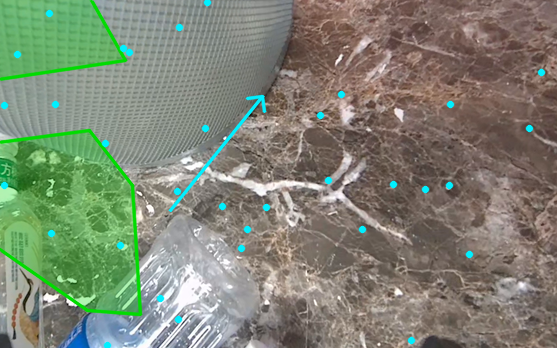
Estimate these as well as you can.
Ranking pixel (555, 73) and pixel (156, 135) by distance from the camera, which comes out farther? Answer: pixel (555, 73)
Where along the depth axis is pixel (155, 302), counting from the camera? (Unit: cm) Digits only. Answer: 20.3
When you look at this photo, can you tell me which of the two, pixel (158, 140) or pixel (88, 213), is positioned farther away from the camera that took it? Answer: pixel (88, 213)
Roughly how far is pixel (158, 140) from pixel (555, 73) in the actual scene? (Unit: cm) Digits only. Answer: 23.2
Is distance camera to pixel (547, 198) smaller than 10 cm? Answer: nope
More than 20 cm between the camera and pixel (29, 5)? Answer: nope
